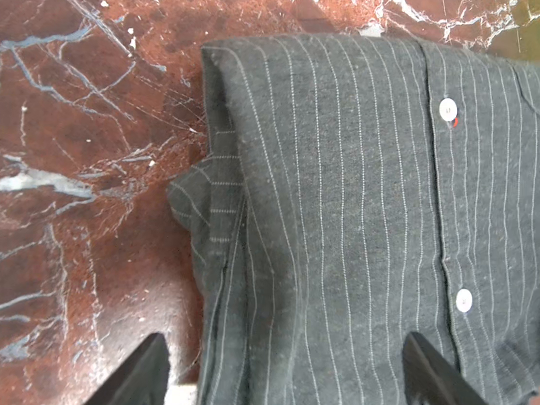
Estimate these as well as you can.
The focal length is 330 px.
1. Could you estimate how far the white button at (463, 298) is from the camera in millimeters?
188 mm
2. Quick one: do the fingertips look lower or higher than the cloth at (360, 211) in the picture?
lower
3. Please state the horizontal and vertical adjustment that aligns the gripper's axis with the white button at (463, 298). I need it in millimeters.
104 mm right and 59 mm down
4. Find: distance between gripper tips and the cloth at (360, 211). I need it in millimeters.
82 mm
